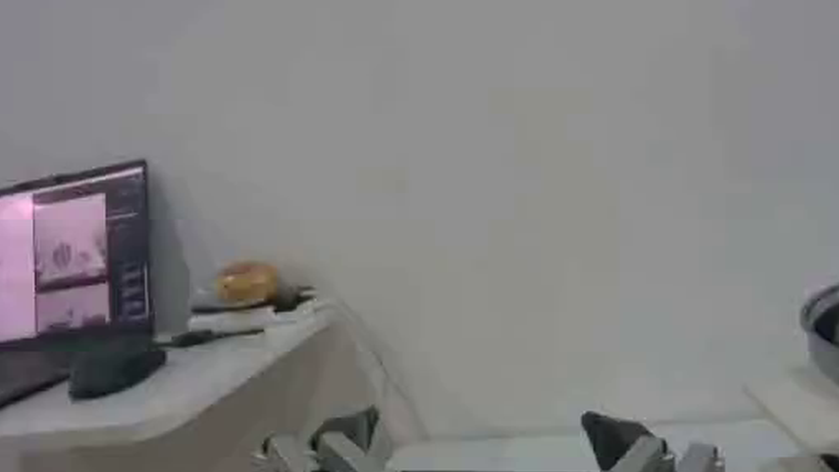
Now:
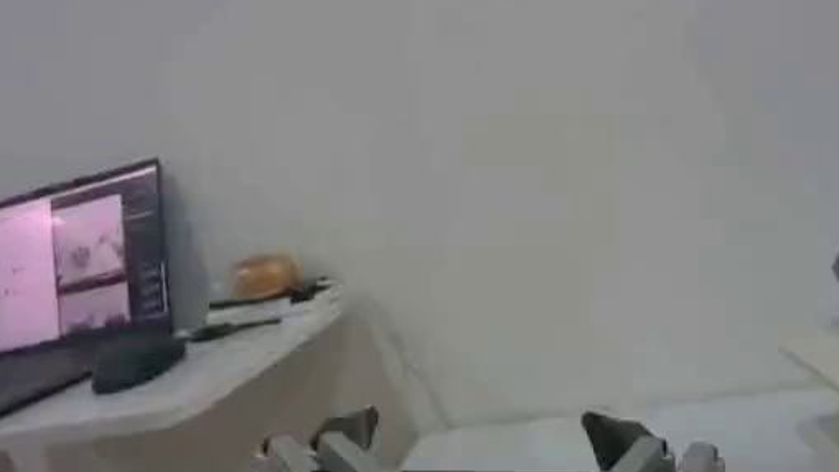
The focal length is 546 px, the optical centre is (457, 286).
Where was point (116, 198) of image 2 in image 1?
[100, 197]
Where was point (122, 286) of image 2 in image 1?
[103, 286]
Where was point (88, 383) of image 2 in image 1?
[64, 387]
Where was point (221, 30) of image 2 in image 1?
[216, 36]
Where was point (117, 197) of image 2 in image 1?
[101, 196]
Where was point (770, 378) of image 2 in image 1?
[740, 406]
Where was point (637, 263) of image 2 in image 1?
[617, 288]
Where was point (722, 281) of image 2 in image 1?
[699, 310]
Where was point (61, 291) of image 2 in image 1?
[40, 288]
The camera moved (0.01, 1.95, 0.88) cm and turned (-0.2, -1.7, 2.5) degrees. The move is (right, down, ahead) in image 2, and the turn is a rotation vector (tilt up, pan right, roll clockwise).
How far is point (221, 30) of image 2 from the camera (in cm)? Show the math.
Match in image 1: (216, 36)
Lens distortion: small
Without the rotation = (216, 36) rotated by (0.2, 1.7, -2.5) degrees = (224, 47)
Shift in y = 47 - 30 = 17 px
Pixels from centre = 47 - 286 = -239 px
Depth = (focal length * move down - pixels from centre * move ahead) / shift = (546 * 1.95 - (-239) * 0.88) / 17 = (1064.7 - (-210.32)) / 17 = 1275.02 / 17 = 75.0 cm
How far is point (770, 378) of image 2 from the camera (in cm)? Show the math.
Match in image 1: (740, 406)
Lens distortion: small
Without the rotation = (740, 406) rotated by (0.2, 1.7, -2.5) degrees = (766, 393)
Shift in y = 393 - 378 = 15 px
Pixels from centre = 393 - 286 = 107 px
Depth = (focal length * move down - pixels from centre * move ahead) / shift = (546 * 1.95 - 107 * 0.88) / 15 = (1064.7 - 94.16) / 15 = 970.54 / 15 = 64.7 cm
